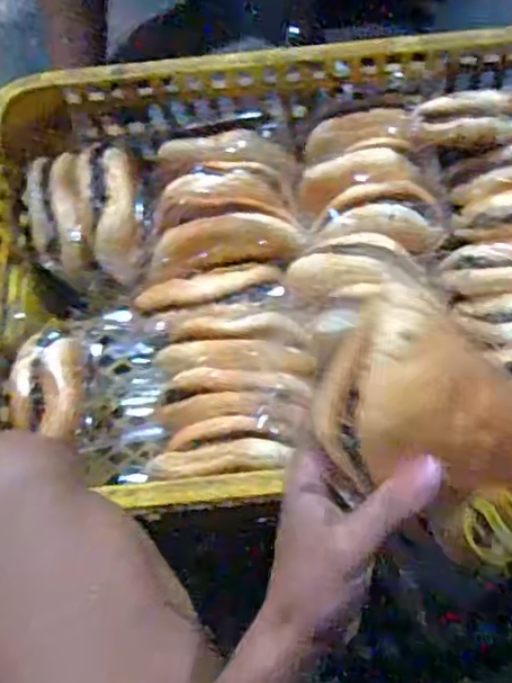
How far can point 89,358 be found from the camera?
75.0cm

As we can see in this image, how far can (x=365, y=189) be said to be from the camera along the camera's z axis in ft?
2.26

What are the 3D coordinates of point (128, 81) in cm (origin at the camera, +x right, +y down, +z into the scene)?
(-12.8, -26.8, 72.1)

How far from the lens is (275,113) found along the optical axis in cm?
73.8

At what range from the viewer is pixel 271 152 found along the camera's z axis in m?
0.76

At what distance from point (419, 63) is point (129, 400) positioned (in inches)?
17.86

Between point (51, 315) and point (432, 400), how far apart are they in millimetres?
536

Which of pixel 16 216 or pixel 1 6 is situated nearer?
pixel 16 216

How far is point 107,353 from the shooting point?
2.458 ft

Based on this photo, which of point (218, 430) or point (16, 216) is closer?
point (218, 430)

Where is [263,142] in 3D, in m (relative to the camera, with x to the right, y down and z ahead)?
(0.010, -0.219, 0.753)

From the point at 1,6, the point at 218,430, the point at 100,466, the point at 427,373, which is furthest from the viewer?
the point at 1,6

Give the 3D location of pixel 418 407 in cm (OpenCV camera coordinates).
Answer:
(7.1, 2.9, 29.5)

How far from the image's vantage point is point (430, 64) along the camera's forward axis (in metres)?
0.67

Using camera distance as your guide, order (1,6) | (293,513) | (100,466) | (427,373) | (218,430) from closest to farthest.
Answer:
(427,373) < (293,513) < (218,430) < (100,466) < (1,6)

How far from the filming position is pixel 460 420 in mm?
301

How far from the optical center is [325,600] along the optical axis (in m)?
0.30

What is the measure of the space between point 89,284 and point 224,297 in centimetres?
15.1

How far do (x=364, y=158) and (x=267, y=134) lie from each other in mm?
117

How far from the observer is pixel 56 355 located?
2.167 feet

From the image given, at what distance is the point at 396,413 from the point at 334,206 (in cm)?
43.7

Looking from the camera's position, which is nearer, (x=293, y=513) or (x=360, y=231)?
(x=293, y=513)

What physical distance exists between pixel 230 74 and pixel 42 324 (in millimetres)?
324
